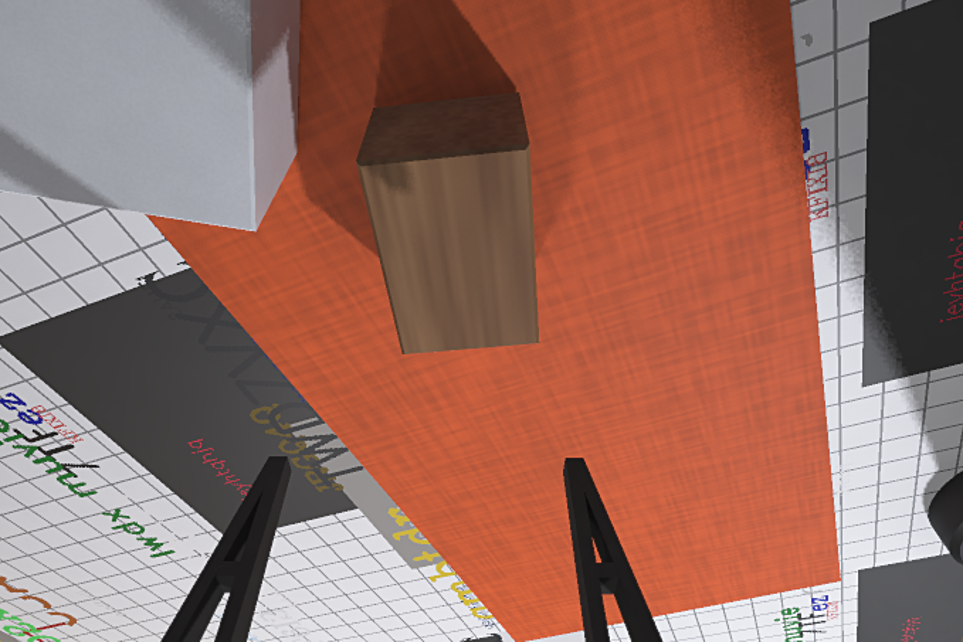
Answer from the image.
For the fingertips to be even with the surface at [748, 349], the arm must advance 8.8 cm.
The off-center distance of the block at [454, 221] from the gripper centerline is 0.6 cm to the right.
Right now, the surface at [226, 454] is 17.3 cm from the gripper tips.
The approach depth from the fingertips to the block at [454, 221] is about 4.9 cm.
